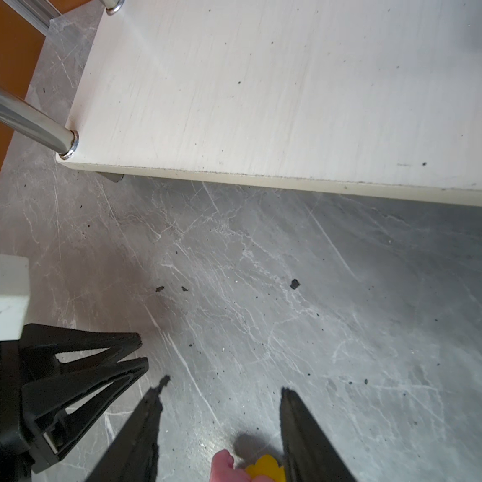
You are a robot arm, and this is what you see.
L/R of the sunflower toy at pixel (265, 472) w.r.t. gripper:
right
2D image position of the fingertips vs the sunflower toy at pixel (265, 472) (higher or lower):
higher
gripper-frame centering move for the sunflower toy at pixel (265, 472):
right 3.2 cm / down 12.4 cm
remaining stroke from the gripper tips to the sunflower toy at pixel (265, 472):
4.1 cm
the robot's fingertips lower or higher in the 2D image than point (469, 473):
higher
